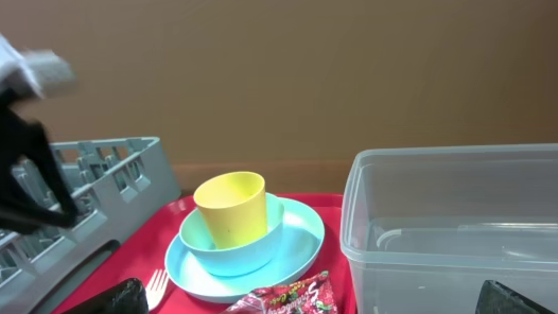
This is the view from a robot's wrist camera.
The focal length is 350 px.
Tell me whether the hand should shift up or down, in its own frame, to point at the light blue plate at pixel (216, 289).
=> down
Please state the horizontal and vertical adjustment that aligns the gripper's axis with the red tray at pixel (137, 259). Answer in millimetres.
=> left: 216, down: 203
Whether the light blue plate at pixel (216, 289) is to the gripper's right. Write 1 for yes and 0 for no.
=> 0
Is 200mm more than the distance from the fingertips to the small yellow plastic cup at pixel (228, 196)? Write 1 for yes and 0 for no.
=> 0
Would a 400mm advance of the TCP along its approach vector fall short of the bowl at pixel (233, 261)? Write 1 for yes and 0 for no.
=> 0
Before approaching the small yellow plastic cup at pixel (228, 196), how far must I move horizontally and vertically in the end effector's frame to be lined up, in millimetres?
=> left: 92, down: 110
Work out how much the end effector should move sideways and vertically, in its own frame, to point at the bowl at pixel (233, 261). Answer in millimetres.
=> left: 80, down: 156
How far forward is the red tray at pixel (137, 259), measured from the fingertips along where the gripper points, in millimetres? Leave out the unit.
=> 263
